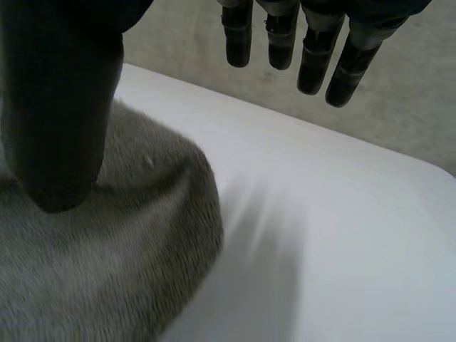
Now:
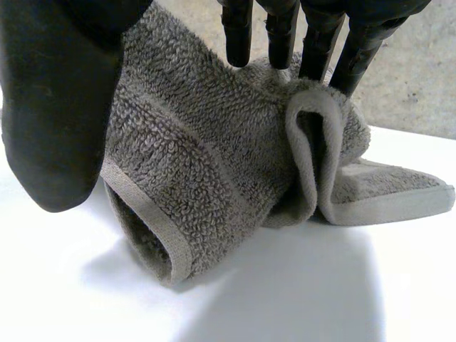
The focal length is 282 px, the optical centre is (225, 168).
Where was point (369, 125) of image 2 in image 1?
[234, 97]
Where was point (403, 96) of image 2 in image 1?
[261, 75]
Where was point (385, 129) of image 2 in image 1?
[245, 103]
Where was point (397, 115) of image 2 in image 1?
[256, 91]
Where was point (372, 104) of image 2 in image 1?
[237, 78]
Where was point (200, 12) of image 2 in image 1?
out of view
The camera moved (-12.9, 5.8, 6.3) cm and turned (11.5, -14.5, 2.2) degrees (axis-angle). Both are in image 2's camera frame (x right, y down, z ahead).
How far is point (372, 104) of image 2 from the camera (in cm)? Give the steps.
Same point in image 1: (237, 78)
Lens distortion: small
Without the rotation = (237, 78) rotated by (-11.5, 14.5, -2.2) degrees = (306, 133)
Parallax in x = 306 - 372 = -66 px
Pixels from centre = 306 - 225 = 81 px
Depth = (focal length * move right - pixels from centre * move ahead) / parallax = (282 * (-12.9) - 81 * 6.3) / (-66) = (-3637.8 - 510.3) / (-66) = -4148.1 / (-66) = 62.9 cm
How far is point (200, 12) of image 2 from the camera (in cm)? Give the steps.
Same point in image 1: out of view, so can't triangulate
Depth: about 77.1 cm
